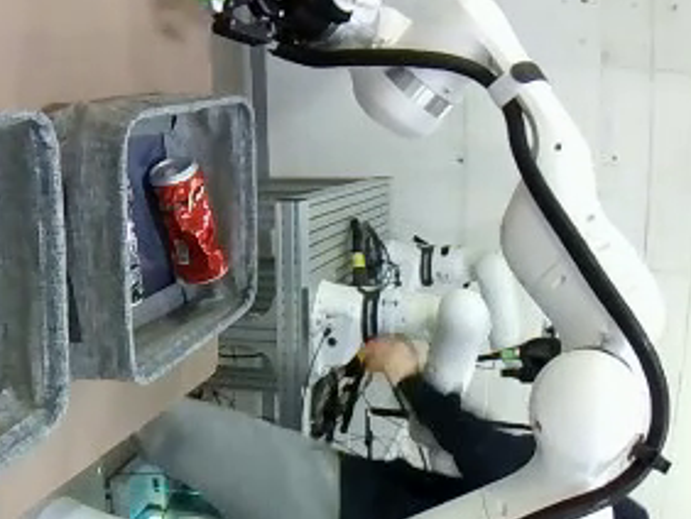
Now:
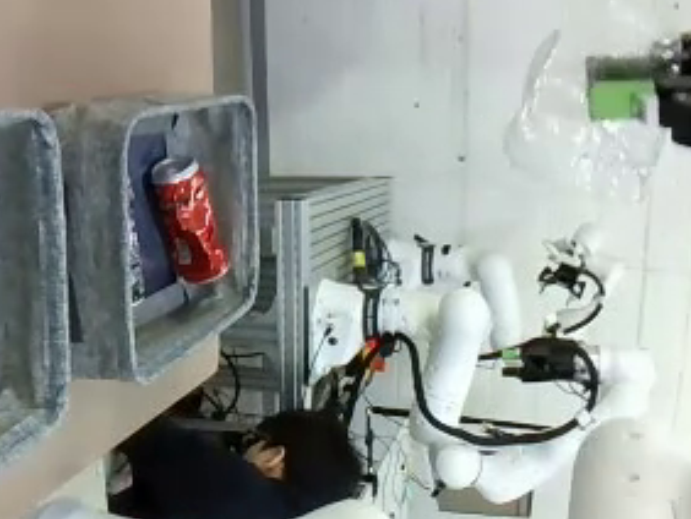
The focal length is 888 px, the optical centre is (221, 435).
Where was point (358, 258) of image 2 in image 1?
[358, 259]
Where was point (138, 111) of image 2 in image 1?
[137, 112]
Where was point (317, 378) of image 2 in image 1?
[316, 378]
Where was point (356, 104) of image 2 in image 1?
[355, 105]
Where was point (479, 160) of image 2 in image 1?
[478, 161]
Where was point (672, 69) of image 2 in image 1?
moved
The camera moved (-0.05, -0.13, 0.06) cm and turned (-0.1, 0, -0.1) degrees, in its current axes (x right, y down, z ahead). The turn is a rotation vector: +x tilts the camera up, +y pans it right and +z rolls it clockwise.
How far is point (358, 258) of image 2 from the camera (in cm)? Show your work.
Match in image 1: (358, 259)
Lens distortion: small
Without the rotation = (358, 259) rotated by (0.1, 0, 0.1) degrees = (358, 258)
Parallax in x = 358 - 358 = 0 px, too small to triangulate
Estimated depth ≈ 235.7 cm
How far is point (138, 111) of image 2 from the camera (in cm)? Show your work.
Match in image 1: (137, 112)
Lens distortion: too large to triangulate
Estimated depth ≈ 64.7 cm
